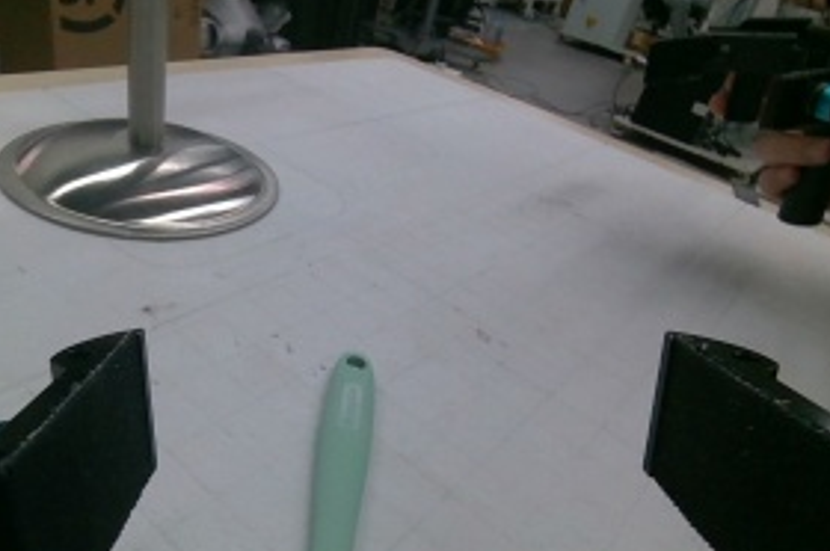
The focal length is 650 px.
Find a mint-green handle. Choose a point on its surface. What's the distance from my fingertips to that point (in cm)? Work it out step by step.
Where the fingertips would meet: pixel (393, 377), depth ~ 11.4 cm
Mint-green handle: pixel (345, 436), depth ~ 22.1 cm
Ahead = object depth - fingertip depth = 22.1 - 11.4 = 10.7 cm
Right of the fingertips ~ -0.7 cm
Down from the fingertips ~ 2.8 cm
Distance = sqrt(ahead**2 + right**2 + down**2) = sqrt(10.7**2 + (-0.7)**2 + 2.8**2) = 11.1 cm
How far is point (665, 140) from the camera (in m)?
2.982
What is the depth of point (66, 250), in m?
0.285
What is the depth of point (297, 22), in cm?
293.5
